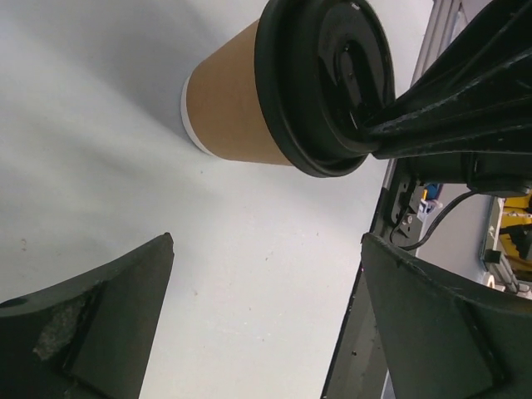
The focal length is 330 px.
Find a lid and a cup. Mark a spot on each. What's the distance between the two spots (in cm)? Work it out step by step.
Lid: at (324, 74), depth ≈ 12.7 cm
Cup: at (287, 95), depth ≈ 12.8 cm
Difference across the image ≈ 1.7 cm
Depth difference = 12.8 − 12.7 = 0.1 cm
Total distance = √(difference across the image² + depth difference²) = √(1.7² + 0.1²) = 1.7 cm
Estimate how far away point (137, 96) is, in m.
0.18
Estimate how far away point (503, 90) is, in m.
0.11
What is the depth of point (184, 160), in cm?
20.1
